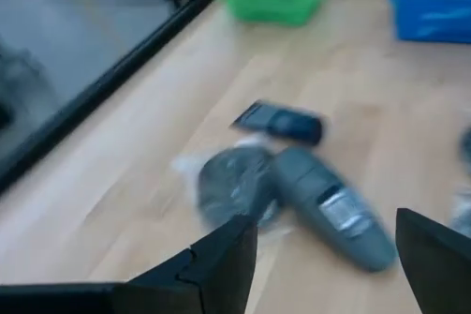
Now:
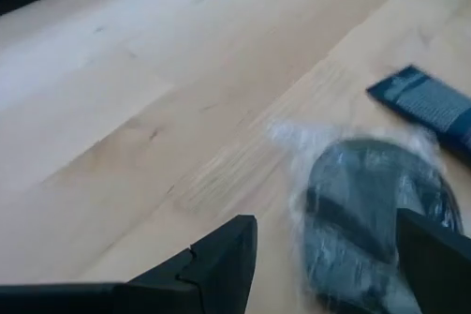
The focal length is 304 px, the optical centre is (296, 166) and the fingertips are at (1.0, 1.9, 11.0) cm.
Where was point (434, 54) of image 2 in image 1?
[273, 88]
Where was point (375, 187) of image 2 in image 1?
[231, 173]
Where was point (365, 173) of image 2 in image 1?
[226, 168]
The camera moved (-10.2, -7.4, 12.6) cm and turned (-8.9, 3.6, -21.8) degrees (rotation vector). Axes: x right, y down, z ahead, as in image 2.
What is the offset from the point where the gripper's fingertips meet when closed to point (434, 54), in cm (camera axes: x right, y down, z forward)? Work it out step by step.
Same point in image 1: (273, 88)
Lens distortion: small
Without the rotation = (273, 88) rotated by (8.9, -3.6, 21.8) degrees = (294, 29)
Parallax in x = 294 − 434 = -140 px
Pixels from centre = 294 − 296 = -2 px
Depth = (focal length × move right − pixels from centre × move ahead) / parallax = (304 × (-10.2) − (-2) × 12.6) / (-140) = (-3100.8 − (-25.2)) / (-140) = -3075.6 / (-140) = 22.0 cm
Right of the camera ≈ 10.1 cm
Down from the camera ≈ -8.1 cm
From the fingertips = (right, down, depth) − fingertips = (10.1, -8.1, 22.0) − (1.0, 1.9, 11.0) = (9.1, -10.0, 11.0) cm
Between the fingers? no
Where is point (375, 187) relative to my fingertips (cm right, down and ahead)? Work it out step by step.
Same point in image 1: (231, 173)
Lens distortion: small
Without the rotation = (231, 173) rotated by (8.9, -3.6, 21.8) degrees = (221, 97)
Parallax in x = 221 − 375 = -154 px
Pixels from centre = 221 − 296 = -75 px
Depth = (focal length × move right − pixels from centre × move ahead) / parallax = (304 × (-10.2) − (-75) × 12.6) / (-154) = (-3100.8 − (-945)) / (-154) = -2155.8 / (-154) = 14.0 cm
Right of the camera = (x − centre x) × depth / focal length = (375 − 296) × 14.0 / 304 = 3.6 cm
Down from the camera = (y − centre y) × depth / focal length = (187 − 166) × 14.0 / 304 = 1.0 cm
From the fingertips = (right, down, depth) − fingertips = (3.6, 1.0, 14.0) − (1.0, 1.9, 11.0) = (2.6, -0.9, 3.0) cm
Between the fingers? no
